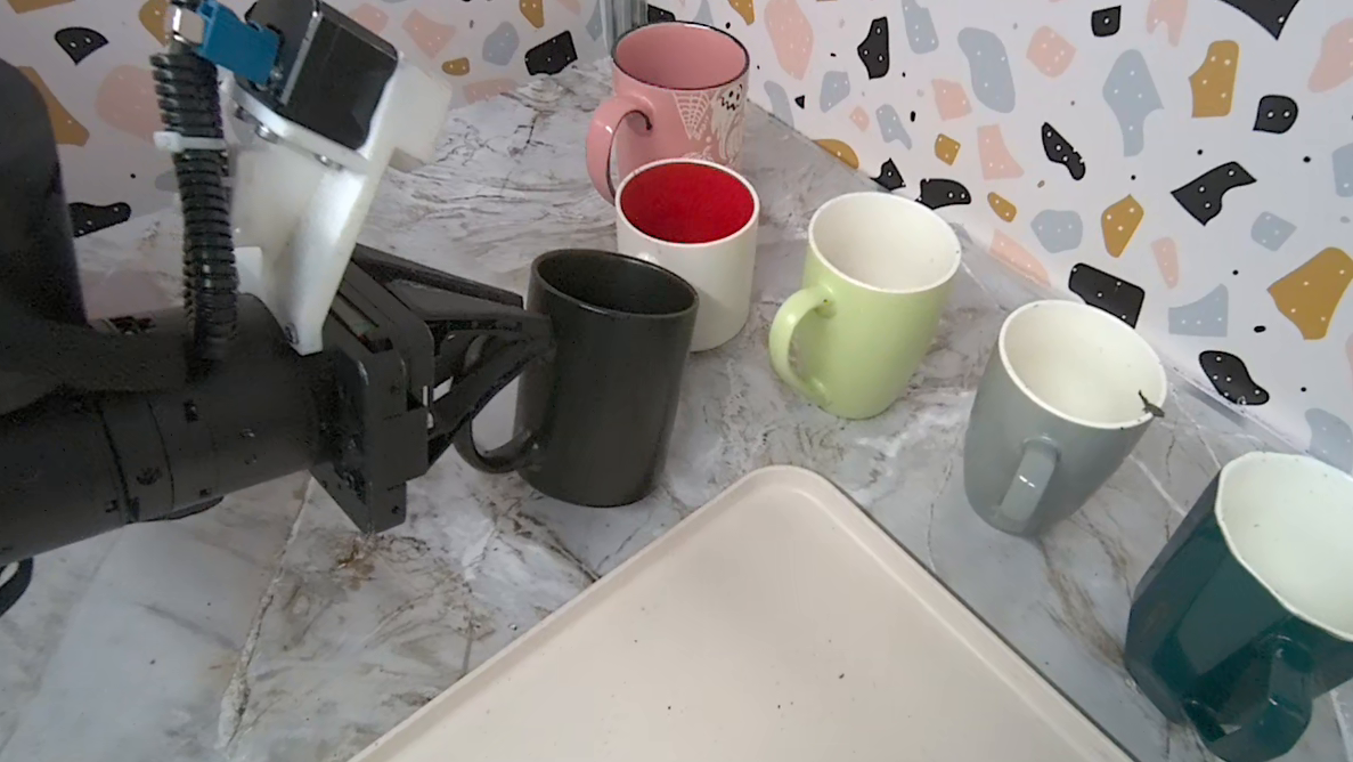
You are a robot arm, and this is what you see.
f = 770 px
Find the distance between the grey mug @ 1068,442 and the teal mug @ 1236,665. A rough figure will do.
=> Looks like 11cm.
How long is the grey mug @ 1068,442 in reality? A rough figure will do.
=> My estimate is 12cm.
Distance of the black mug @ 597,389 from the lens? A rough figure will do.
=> It's about 36cm away.
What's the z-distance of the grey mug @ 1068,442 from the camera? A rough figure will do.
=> It's about 35cm away.
